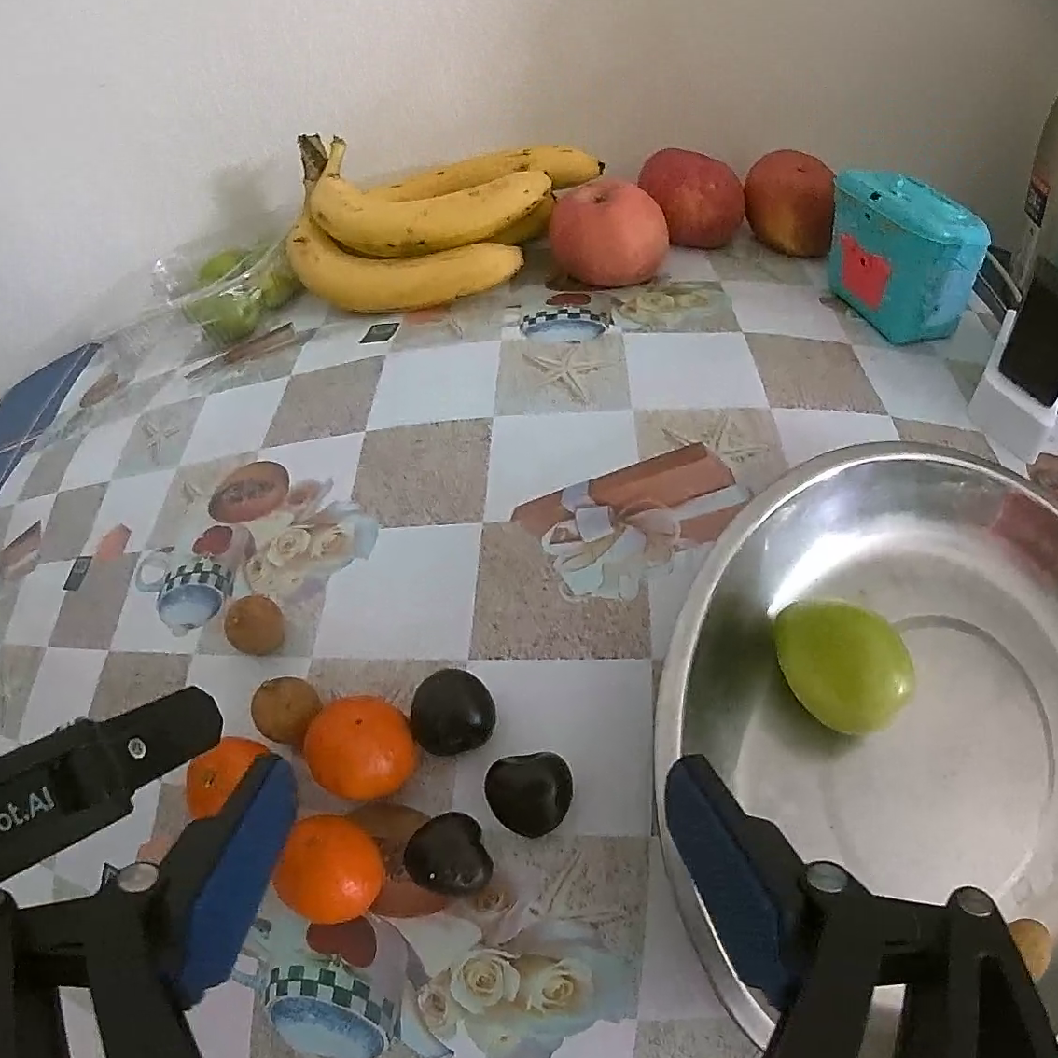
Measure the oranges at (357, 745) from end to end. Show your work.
True span ≈ 3.5 cm
Endpoints: (341, 698), (376, 800)
Span in pixels = √((376 - 341)² + (800 - 698)²) = 108 px
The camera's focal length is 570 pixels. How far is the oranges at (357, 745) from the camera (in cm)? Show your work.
Depth = focal length · true span / span in pixels = 570 · 3.5 / 108 = 18.5 cm
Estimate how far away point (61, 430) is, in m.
0.399
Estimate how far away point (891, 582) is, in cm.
18.1
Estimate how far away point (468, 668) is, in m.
0.210
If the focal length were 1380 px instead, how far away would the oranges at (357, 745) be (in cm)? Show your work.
Depth = focal length · true span / span in pixels = 1380 · 3.5 / 108 = 44.7 cm
